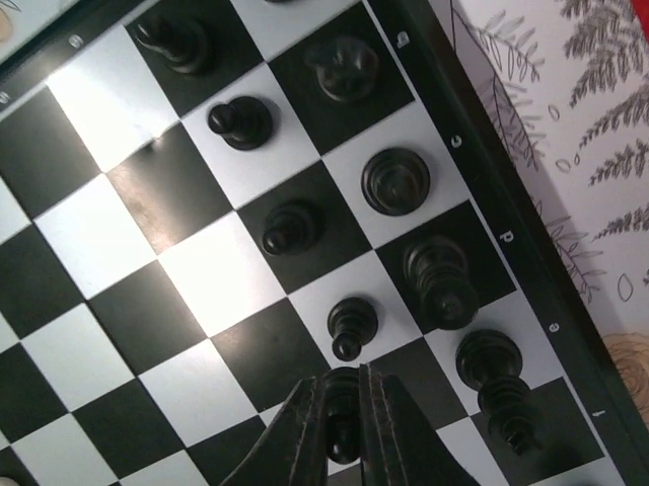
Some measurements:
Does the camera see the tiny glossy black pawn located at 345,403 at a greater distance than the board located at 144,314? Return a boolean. false
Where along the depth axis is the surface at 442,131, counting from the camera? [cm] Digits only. 12.2
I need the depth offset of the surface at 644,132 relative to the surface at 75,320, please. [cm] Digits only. -2.6
